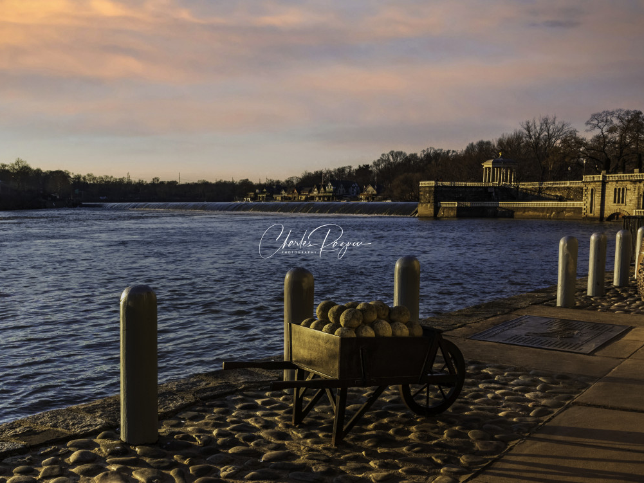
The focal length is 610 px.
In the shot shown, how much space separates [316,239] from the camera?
41.0m

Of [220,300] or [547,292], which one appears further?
[220,300]

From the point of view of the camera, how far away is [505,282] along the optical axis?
60.2ft

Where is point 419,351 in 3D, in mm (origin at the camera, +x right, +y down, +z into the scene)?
(703, 797, 4403)

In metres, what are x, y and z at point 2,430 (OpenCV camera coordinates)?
(-2.40, 1.42, 4.54)

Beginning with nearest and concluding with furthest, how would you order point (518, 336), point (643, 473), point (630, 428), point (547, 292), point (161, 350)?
point (643, 473) → point (630, 428) → point (518, 336) → point (161, 350) → point (547, 292)

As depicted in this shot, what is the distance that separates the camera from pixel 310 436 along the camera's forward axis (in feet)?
14.7

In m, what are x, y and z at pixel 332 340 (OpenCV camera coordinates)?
(0.07, 0.69, 4.24)

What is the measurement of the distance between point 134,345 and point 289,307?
1579mm

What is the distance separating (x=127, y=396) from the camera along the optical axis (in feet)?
14.0

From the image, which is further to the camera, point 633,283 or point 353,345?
point 633,283

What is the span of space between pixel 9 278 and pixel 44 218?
5855cm

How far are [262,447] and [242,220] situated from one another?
63.8m

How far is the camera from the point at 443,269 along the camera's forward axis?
71.4 feet

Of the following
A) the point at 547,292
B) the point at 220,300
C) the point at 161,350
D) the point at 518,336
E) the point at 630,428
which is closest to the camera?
the point at 630,428

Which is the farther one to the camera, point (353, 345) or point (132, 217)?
point (132, 217)

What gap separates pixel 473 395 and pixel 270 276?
1448 centimetres

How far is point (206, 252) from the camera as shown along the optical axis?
28.8 meters

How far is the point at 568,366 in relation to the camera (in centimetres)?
636

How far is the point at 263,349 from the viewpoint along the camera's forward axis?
32.0ft

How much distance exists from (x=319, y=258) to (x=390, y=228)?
92.3 feet

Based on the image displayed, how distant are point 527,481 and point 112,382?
19.9 feet

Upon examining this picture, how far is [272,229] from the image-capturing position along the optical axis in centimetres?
5192
